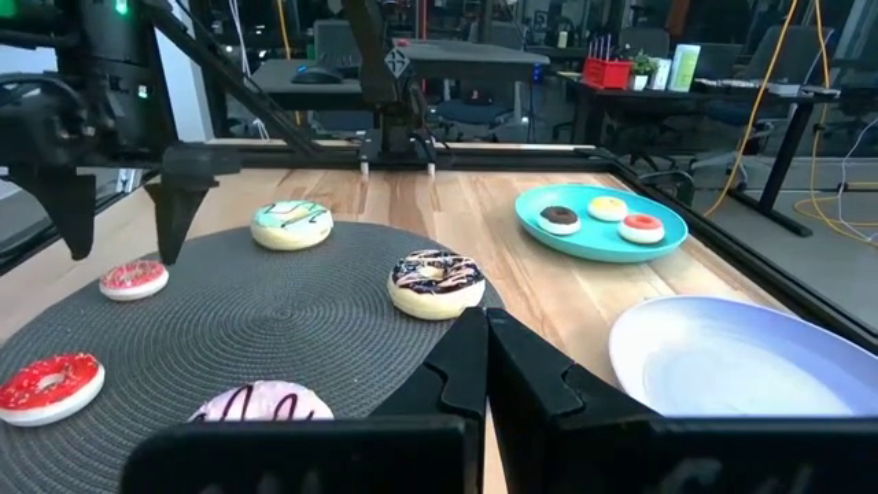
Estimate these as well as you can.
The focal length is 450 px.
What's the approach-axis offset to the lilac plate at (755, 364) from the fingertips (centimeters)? About 19.4 cm.
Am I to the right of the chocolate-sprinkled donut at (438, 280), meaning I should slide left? Yes.
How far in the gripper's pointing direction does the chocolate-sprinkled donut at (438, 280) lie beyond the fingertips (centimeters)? About 25.1 cm.
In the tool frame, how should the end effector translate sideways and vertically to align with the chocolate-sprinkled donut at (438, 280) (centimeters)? Left 1.9 cm, down 10.2 cm.
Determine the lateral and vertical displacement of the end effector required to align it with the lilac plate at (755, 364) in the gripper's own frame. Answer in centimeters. Right 22.9 cm, down 14.8 cm.
